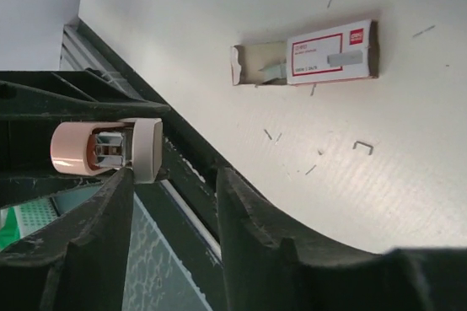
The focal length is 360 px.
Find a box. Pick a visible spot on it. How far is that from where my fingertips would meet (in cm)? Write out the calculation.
Where the fingertips would meet: pixel (174, 173), depth: about 14.9 cm
Box: pixel (331, 55), depth: about 25.7 cm
Ahead = object depth - fingertip depth = 25.7 - 14.9 = 10.8 cm
Right of the fingertips: about 11.0 cm
Down from the fingertips: about -7.2 cm
Total distance = sqrt(ahead^2 + right^2 + down^2) = sqrt(10.8^2 + 11.0^2 + (-7.2)^2) = 17.0 cm
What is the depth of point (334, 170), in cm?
27.7
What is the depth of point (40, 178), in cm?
18.7
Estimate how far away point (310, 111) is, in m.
0.29
